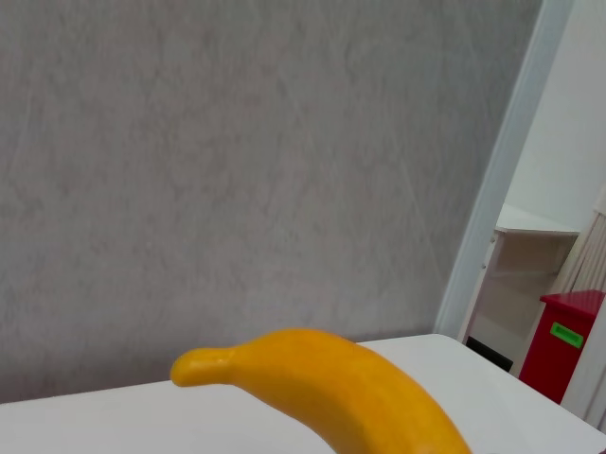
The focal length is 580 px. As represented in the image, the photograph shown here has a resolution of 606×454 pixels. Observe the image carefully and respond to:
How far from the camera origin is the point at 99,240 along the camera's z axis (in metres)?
0.505

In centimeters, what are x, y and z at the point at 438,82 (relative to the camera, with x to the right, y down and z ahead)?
(16.4, -17.0, 67.1)

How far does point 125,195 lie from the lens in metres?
0.499

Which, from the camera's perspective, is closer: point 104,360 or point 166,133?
point 166,133

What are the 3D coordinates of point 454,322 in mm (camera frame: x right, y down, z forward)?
(241, 141, 882)

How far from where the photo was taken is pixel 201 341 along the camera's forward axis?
2.056 feet

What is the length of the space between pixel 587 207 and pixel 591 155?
15.9 centimetres

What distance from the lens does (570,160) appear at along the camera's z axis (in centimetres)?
181.9

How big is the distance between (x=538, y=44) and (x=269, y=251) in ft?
1.452

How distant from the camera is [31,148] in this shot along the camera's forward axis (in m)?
0.437

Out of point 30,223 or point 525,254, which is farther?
point 525,254

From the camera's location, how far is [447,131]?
715 millimetres

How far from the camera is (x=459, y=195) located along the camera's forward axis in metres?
0.781

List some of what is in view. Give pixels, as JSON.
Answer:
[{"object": "banana", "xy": [331, 384]}]

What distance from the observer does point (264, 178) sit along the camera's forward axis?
1.909 ft

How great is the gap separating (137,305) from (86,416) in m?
0.112

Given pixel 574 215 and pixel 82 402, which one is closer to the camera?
pixel 82 402

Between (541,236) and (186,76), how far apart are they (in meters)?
1.544
